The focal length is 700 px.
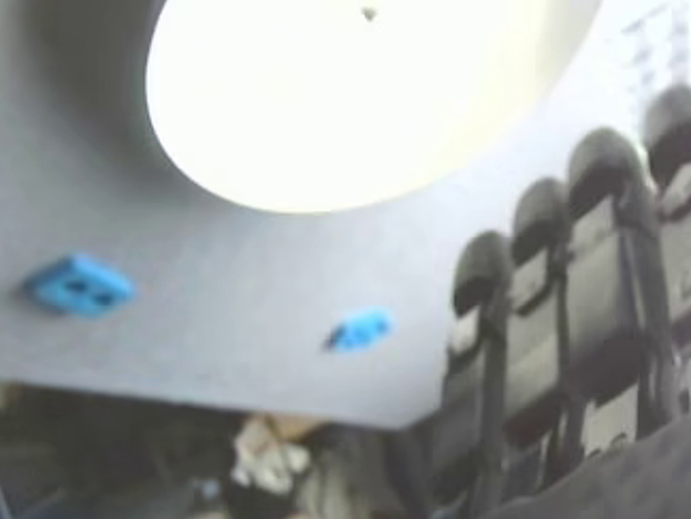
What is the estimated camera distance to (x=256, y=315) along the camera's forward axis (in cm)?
49.4

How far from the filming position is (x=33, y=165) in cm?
30.9

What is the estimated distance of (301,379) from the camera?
0.63 m

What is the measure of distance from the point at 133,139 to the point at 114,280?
9.5 centimetres

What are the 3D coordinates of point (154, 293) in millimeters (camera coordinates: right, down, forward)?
(-101, 21, 422)

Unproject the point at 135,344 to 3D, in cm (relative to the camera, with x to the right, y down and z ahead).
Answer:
(-12.4, 5.4, 46.3)

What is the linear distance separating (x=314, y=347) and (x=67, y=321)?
0.21 m

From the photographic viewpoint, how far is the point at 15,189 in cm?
31.6

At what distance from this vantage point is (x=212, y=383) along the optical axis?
0.56 m

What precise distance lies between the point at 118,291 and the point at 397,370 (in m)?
0.39

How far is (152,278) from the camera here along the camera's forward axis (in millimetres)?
408

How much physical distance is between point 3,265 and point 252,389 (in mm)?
286

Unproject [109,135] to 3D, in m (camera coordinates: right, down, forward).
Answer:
(-0.088, -0.046, 0.311)

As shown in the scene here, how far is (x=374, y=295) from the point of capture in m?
0.54

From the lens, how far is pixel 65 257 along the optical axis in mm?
364

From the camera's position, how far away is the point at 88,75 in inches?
11.13
